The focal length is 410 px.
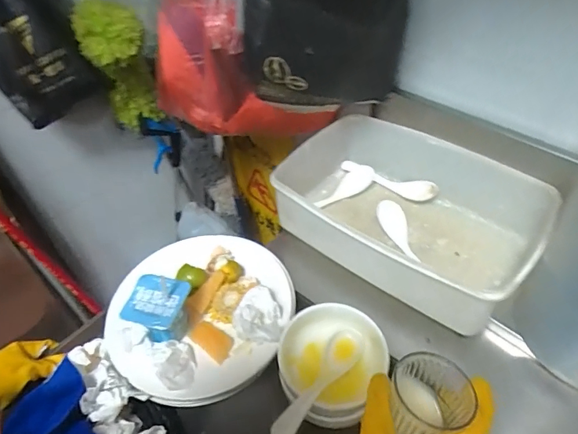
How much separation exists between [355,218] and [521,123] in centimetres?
27.1

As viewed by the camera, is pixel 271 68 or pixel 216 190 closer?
pixel 271 68

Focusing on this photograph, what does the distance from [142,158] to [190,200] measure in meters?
0.202

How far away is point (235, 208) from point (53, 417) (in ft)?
2.518

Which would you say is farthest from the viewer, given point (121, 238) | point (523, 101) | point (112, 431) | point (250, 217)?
point (121, 238)

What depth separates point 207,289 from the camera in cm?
51.5

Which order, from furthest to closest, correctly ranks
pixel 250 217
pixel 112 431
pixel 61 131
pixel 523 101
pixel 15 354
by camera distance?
pixel 250 217 → pixel 61 131 → pixel 523 101 → pixel 15 354 → pixel 112 431

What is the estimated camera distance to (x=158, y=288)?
1.560 ft

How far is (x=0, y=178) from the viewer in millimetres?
894

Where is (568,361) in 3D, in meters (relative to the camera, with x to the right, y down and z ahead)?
(0.309, 0.160, 0.454)

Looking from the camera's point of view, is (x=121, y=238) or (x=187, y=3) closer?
(x=187, y=3)

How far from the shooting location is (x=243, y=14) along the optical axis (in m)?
0.581

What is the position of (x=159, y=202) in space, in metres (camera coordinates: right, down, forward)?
(-0.386, -0.044, 1.229)

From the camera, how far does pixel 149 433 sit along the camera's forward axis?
42.2 cm

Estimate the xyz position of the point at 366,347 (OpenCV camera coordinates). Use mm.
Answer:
(87, 147, 461)

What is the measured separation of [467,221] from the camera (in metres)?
0.625

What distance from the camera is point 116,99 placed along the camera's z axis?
34.50 inches

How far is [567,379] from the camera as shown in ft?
1.524

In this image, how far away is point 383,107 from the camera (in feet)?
2.123

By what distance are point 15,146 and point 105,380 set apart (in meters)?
0.810

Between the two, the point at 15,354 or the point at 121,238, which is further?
the point at 121,238

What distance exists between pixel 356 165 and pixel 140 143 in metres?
0.617

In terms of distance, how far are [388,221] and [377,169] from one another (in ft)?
0.393
